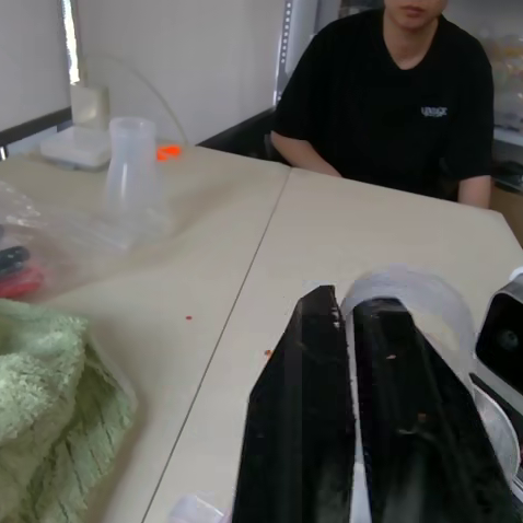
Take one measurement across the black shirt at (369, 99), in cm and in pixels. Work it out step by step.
Real size ≈ 47.3 cm
Opposite edges: (284, 92), (493, 111)
Size in the image = sqrt((493 - 284)^2 + (111 - 92)^2) = 210 px
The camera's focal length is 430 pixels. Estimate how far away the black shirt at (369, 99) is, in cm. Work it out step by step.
Depth = focal length * real size / size in the image = 430 * 47.3 / 210 = 96.9 cm
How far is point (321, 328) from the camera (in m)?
0.076
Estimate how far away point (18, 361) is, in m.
0.278
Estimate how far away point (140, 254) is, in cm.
48.7
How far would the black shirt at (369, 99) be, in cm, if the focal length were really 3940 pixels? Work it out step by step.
Depth = focal length * real size / size in the image = 3940 * 47.3 / 210 = 887.4 cm
